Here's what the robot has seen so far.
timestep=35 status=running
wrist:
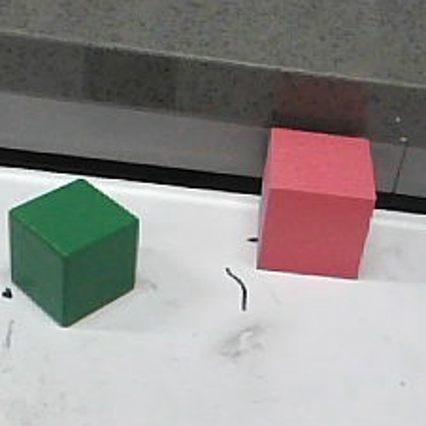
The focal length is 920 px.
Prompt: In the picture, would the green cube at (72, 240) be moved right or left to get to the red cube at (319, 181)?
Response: right

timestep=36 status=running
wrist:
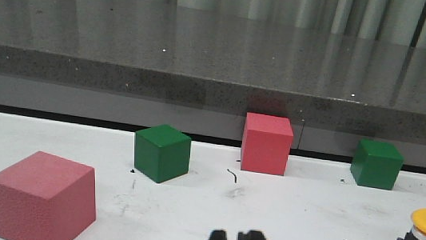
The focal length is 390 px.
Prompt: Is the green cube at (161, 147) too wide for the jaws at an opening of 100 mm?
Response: no

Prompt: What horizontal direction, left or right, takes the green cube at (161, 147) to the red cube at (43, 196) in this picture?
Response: left

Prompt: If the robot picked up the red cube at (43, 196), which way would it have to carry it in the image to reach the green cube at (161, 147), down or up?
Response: up

